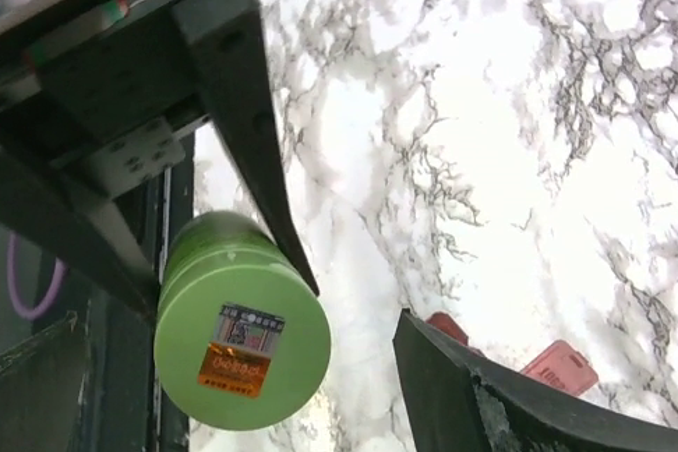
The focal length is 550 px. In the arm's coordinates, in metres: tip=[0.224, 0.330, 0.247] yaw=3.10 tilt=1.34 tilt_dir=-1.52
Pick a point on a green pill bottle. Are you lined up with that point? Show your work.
Green pill bottle: at (240, 346)
Where the gripper would land if it went straight down: (239, 331)
Offset right in the image ≈ -0.001 m
Offset up in the image ≈ -0.003 m
Image right, in the arm's axes = (cos(yaw), sin(yaw)) = (cos(3.10), sin(3.10)) = (-0.999, 0.042)
Image up, in the arm's axes = (-sin(yaw), cos(yaw)) = (-0.042, -0.999)
Move = offset right * image right + offset up * image up = -0.001 * (-0.999, 0.042) + (-0.003) * (-0.042, -0.999) = (0.001, 0.003) m
New position = tip + move = (0.224, 0.330) + (0.001, 0.003) = (0.225, 0.333) m
Distance to move = sqrt(0.001^2 + 0.003^2) = 0.003 m
Lined up (within 0.02 m)? 0.003 < 0.02, so yes
